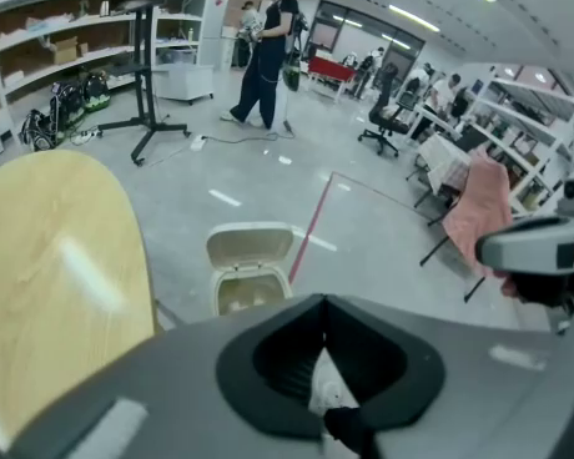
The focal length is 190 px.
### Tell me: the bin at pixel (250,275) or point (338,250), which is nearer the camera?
The bin at pixel (250,275) is closer to the camera.

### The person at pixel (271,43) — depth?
Its depth is about 113.6cm.

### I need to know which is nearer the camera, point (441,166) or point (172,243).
I'd say point (172,243).

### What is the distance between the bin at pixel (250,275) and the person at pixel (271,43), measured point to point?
Looks like 177.5cm.

